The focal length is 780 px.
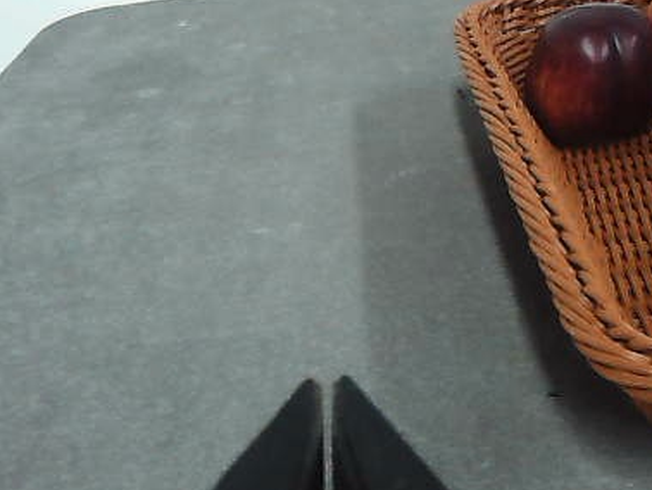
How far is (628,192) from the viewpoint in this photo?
13.41 inches

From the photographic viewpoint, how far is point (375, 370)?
0.29m

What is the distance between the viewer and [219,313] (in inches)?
12.96

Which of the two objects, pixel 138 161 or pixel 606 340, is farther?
pixel 138 161

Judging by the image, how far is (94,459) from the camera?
27.3cm

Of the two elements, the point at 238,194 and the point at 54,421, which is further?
the point at 238,194

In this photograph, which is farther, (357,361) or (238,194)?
(238,194)

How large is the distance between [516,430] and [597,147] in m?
0.17

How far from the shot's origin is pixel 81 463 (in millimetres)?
273

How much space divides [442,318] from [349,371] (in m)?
0.04

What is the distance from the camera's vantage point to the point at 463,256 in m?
0.34

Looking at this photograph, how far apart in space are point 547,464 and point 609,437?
0.02 m

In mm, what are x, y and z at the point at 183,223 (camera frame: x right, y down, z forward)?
(-71, -11, 390)

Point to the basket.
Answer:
(625, 314)

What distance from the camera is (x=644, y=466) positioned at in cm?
24.1

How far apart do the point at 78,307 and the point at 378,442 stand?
0.889 ft

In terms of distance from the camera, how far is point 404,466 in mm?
93

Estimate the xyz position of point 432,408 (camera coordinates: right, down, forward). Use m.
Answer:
(0.036, 0.056, 0.271)
